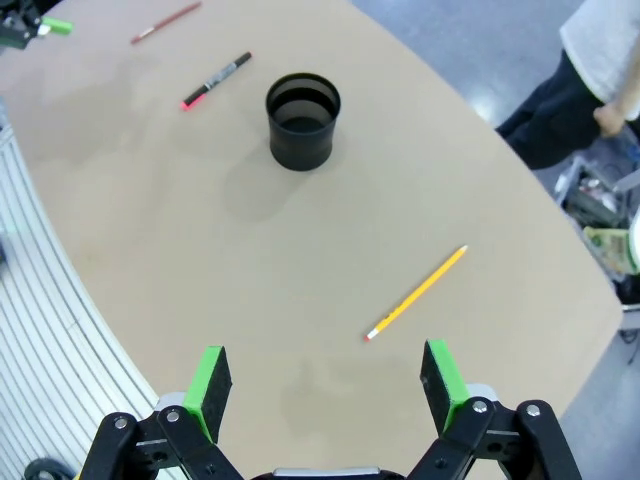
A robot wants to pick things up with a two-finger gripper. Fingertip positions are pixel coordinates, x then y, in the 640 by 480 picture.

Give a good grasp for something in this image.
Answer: [[265, 139], [338, 141]]

